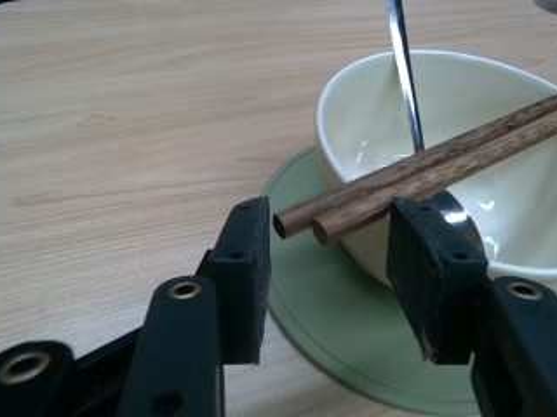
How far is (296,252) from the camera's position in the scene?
0.586 ft

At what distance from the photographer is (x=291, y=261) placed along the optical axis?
0.18m

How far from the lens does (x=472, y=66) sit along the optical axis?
0.17 meters

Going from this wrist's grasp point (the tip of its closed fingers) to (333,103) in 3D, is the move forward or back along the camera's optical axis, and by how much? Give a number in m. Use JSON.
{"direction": "forward", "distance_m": 0.043}

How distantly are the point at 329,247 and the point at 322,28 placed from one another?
233 mm

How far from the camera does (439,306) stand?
0.238 ft

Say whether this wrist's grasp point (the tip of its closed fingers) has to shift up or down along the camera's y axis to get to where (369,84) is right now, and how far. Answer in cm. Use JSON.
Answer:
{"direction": "up", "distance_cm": 6.5}

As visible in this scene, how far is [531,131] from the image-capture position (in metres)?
0.14

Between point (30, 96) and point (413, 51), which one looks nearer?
point (413, 51)

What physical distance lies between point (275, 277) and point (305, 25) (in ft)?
0.84

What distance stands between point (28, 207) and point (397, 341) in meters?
0.19

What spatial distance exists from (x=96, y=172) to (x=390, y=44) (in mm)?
262

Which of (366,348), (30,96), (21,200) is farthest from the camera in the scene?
(30,96)

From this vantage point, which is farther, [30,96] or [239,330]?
[30,96]

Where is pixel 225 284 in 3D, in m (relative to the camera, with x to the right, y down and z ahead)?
(-0.011, 0.015, 0.076)

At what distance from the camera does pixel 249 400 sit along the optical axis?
142mm

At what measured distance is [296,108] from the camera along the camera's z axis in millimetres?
256

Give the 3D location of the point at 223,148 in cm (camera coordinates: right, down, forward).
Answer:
(-3.2, -3.6, 22.7)

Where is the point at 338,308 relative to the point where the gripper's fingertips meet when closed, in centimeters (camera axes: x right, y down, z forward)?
(1.2, 3.6, 4.9)

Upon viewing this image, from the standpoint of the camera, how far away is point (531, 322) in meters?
0.06

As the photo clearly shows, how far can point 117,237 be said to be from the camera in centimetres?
18.4

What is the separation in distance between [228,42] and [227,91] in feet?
0.22

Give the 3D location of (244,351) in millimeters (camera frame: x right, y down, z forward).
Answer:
(-7, 30, 79)

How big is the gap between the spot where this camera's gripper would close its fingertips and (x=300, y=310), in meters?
0.06

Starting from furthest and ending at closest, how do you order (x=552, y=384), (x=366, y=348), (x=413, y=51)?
(x=413, y=51)
(x=366, y=348)
(x=552, y=384)

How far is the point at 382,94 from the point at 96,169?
0.16 meters
